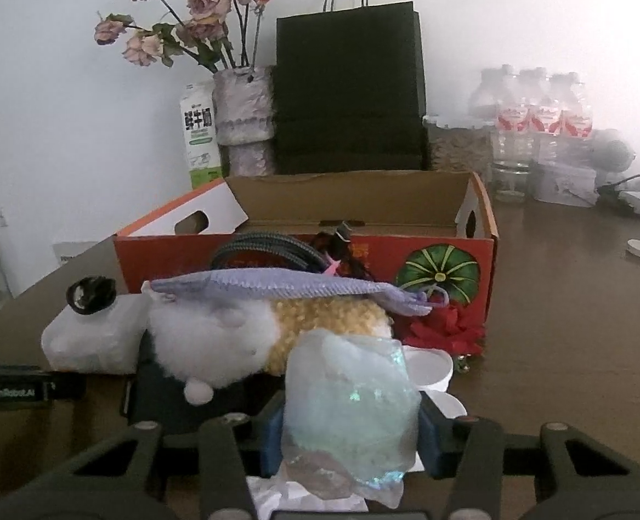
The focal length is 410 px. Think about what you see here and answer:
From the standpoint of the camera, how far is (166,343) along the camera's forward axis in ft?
0.598

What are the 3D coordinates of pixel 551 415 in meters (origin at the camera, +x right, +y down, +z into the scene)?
(0.135, 0.088, 0.197)

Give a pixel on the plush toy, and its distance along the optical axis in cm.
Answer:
(242, 335), 19.3 cm

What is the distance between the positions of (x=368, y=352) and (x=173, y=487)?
0.141 metres

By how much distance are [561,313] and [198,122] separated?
739mm

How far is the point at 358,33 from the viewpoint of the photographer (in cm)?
60.8

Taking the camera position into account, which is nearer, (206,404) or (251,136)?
(206,404)

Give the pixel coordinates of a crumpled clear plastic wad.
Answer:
(351, 410)

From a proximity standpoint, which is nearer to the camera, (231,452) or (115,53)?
(231,452)

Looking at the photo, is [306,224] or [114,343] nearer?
[114,343]

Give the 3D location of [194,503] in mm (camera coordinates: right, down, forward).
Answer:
(-66, 120, 172)

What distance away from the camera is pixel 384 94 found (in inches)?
24.77

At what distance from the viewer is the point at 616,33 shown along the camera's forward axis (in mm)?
522

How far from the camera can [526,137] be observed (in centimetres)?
62.0

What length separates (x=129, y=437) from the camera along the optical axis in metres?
0.078

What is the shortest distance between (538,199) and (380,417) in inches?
23.78

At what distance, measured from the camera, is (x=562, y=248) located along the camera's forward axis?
1.351ft

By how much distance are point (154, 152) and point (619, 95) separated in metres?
1.048

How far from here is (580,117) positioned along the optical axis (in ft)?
1.911
